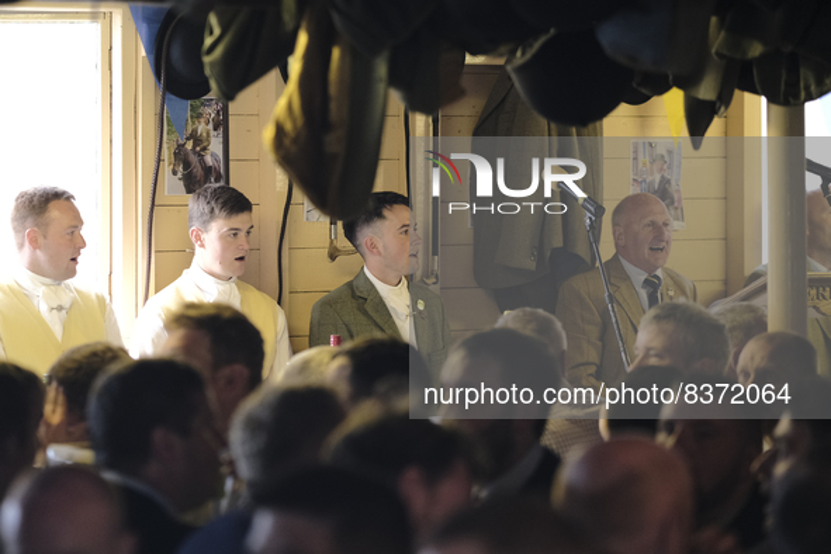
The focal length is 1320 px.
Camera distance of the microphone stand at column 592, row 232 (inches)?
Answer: Estimated at 191.7 in.
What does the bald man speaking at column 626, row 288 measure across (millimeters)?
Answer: I'd estimate 432 mm.
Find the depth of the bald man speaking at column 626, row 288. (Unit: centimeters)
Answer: It's about 476.0 cm away.
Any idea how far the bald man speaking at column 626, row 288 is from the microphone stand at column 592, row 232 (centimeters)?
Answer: It comes to 25.8 cm.
